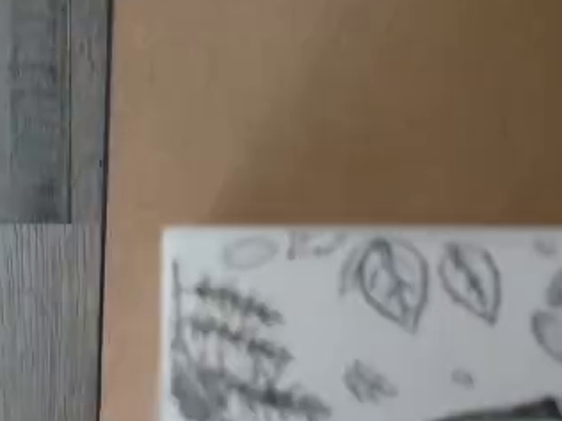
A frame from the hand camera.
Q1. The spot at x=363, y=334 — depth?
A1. Roughly 11 centimetres from the viewpoint.

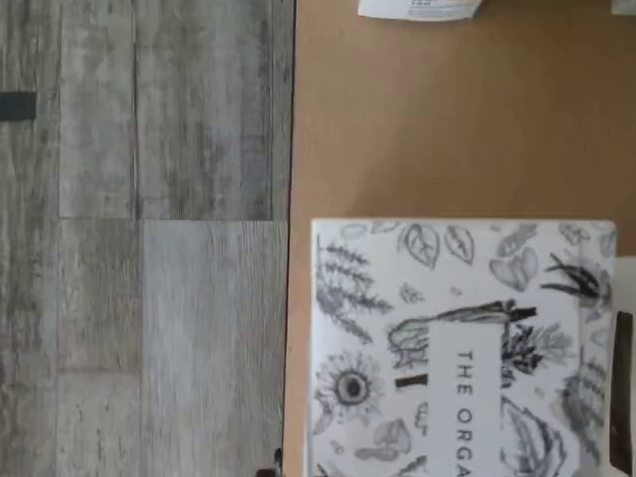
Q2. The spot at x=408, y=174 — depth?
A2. Roughly 31 centimetres from the viewpoint.

